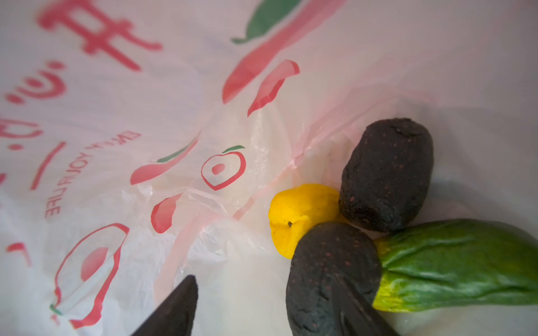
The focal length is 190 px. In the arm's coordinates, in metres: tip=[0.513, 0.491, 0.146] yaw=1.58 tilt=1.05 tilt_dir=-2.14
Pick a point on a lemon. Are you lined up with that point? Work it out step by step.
Lemon: pixel (296, 215)
Where the gripper would land if lowered vertically: (323, 261)
Offset right in the picture ≈ -0.047 m
Offset up in the picture ≈ 0.019 m
Picture right, in the arm's axes = (cos(yaw), sin(yaw)) = (cos(1.58), sin(1.58)) = (-0.009, 1.000)
Picture up, in the arm's axes = (-sin(yaw), cos(yaw)) = (-1.000, -0.009)
Move = offset right * picture right + offset up * picture up = -0.047 * (-0.009, 1.000) + 0.019 * (-1.000, -0.009) = (-0.019, -0.047) m
Target = tip + move = (0.513, 0.491) + (-0.019, -0.047) = (0.494, 0.444) m
Distance to move = sqrt((-0.019)^2 + (-0.047)^2) = 0.051 m
Lined up (within 0.02 m)? 0.051 >= 0.02, so no
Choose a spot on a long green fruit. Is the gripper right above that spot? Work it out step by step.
Long green fruit: pixel (454, 261)
Where the gripper would land if lowered vertically: (323, 261)
Offset right in the picture ≈ 0.050 m
Offset up in the picture ≈ 0.007 m
Picture right, in the arm's axes = (cos(yaw), sin(yaw)) = (cos(1.58), sin(1.58)) = (-0.009, 1.000)
Picture up, in the arm's axes = (-sin(yaw), cos(yaw)) = (-1.000, -0.009)
Move = offset right * picture right + offset up * picture up = 0.050 * (-0.009, 1.000) + 0.007 * (-1.000, -0.009) = (-0.007, 0.050) m
Target = tip + move = (0.513, 0.491) + (-0.007, 0.050) = (0.506, 0.541) m
Distance to move = sqrt((-0.007)^2 + 0.050^2) = 0.050 m
Lined up (within 0.02 m)? 0.050 >= 0.02, so no
